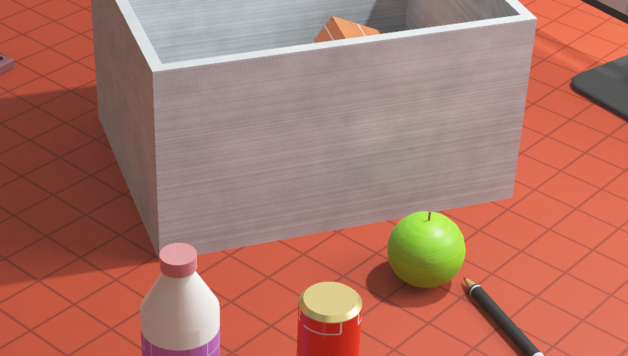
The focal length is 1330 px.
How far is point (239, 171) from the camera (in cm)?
132.8
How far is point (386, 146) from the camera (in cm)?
137.4
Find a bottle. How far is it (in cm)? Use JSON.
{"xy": [179, 308], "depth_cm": 106.6}
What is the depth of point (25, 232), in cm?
138.9
